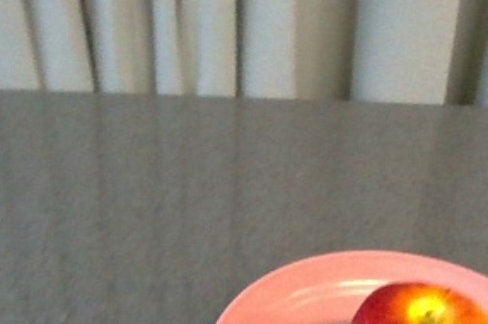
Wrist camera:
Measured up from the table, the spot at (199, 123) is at 0 millimetres.
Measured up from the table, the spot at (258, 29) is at 70 millimetres.
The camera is 265 millimetres above the table.
